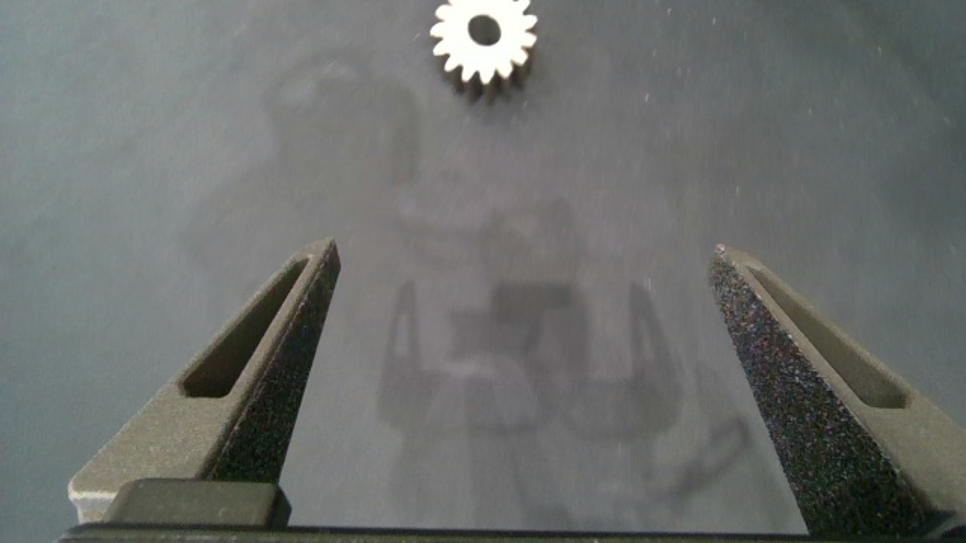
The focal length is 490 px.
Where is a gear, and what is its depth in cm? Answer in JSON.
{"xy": [485, 27], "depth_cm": 20.6}
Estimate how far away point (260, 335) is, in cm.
9.4
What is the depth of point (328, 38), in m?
0.226
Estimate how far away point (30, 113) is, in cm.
22.7
